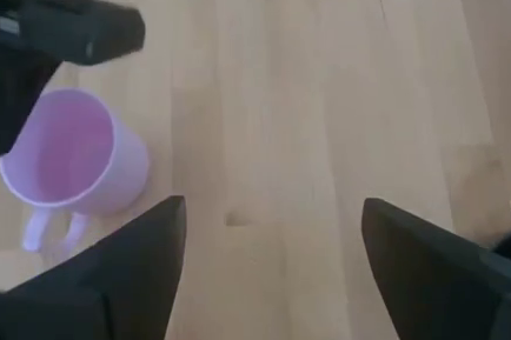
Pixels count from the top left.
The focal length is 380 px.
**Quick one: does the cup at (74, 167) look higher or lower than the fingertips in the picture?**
In the picture, the cup at (74, 167) appears higher than the fingertips.

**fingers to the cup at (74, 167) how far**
Around 267 mm to the cup at (74, 167).

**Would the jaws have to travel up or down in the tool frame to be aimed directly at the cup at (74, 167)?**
In the end effector's frame, pointing straight at the cup at (74, 167) requires the gripper to move down.

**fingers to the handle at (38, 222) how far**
Around 205 mm to the handle at (38, 222).

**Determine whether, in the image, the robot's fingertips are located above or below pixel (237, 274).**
The robot's fingertips appear above pixel (237, 274) in the image.

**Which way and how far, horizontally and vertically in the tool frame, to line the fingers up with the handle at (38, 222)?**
You'd move 148 mm to the left and 72 mm down.

